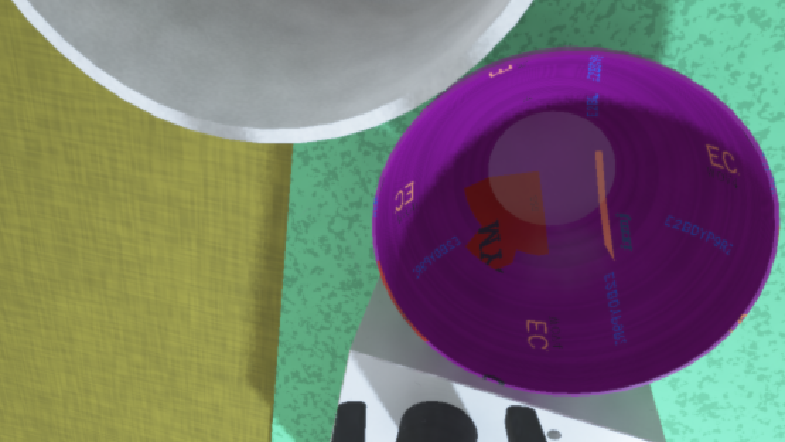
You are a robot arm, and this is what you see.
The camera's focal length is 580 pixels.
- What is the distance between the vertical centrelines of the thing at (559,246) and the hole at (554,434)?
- 2.9 inches
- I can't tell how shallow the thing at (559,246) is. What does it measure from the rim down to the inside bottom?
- 2.2 inches
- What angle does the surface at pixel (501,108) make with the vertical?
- 44 deg
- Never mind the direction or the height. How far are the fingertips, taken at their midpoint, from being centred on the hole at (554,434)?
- 3.0 inches
